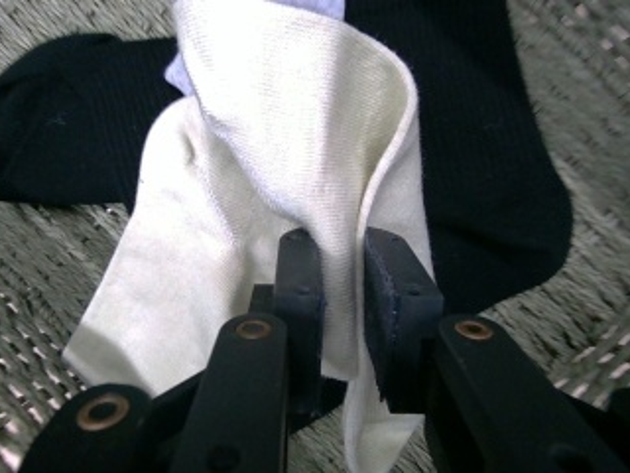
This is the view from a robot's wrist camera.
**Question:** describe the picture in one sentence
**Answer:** A black two-jawed gripper pinches a cream knit fabric item, possibly a sock, above black ribbed fabric and a bit of pale lavender cloth on a grey woven surface.

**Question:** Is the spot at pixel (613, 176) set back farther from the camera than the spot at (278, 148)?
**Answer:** yes

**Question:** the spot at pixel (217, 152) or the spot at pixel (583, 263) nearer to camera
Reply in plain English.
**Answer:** The nearer one is the spot at pixel (217, 152).

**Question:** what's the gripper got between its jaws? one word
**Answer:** Fabric

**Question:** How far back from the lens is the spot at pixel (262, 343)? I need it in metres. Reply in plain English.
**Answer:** The camera is 0.068 metres from the spot at pixel (262, 343).

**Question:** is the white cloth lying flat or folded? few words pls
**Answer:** Folded and bunched up

